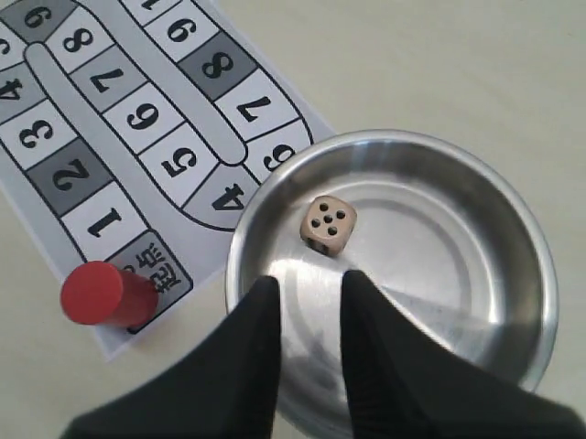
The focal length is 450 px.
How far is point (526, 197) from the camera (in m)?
0.305
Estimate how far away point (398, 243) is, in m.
0.298
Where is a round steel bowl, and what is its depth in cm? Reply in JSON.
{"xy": [513, 219], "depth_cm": 26.4}
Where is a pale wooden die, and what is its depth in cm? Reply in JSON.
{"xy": [329, 225], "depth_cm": 27.2}
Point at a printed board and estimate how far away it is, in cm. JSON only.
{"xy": [110, 119], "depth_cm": 34.2}
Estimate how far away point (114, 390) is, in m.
0.279
